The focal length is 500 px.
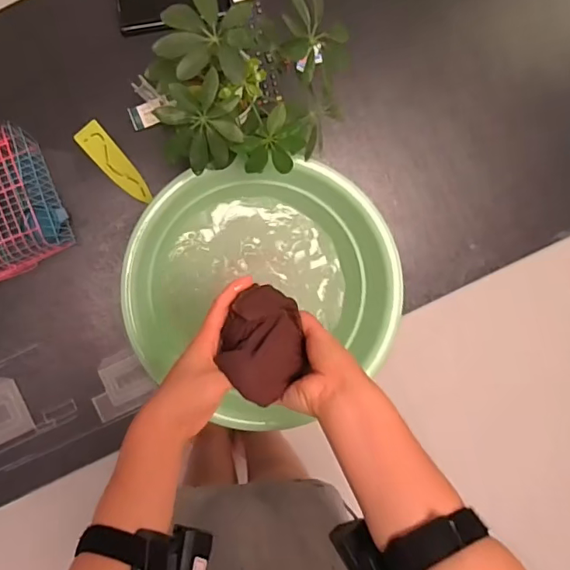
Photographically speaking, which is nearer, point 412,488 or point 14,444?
point 412,488

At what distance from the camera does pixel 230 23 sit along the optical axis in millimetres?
513

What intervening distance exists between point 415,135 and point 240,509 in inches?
23.49

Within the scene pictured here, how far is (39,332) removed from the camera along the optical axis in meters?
0.711

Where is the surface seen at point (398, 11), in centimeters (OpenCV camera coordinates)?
(16.3, -42.3, 80.1)

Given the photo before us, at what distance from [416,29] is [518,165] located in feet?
0.846

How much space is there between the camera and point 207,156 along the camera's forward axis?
518 millimetres

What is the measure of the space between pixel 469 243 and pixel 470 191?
0.078m

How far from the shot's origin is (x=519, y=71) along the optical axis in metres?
0.831

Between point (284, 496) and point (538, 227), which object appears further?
point (538, 227)

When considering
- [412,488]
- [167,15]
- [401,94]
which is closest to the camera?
[412,488]

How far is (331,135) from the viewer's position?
77.4 cm

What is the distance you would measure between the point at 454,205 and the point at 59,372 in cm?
65.4

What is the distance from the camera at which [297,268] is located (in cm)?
74.9

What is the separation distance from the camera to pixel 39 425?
28.05 inches

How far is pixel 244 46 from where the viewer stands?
51.8 cm

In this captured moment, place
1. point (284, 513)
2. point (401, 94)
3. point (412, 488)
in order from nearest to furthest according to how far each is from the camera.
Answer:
point (412, 488) < point (284, 513) < point (401, 94)

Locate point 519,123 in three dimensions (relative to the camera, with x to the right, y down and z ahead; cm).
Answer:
(33.4, -24.8, 83.6)

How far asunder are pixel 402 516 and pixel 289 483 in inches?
15.01

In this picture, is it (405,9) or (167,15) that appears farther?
(405,9)

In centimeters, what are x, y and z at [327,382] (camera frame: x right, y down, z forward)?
(3.0, 8.4, 46.6)

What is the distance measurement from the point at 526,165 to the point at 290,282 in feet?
1.318

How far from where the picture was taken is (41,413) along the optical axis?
0.715 metres
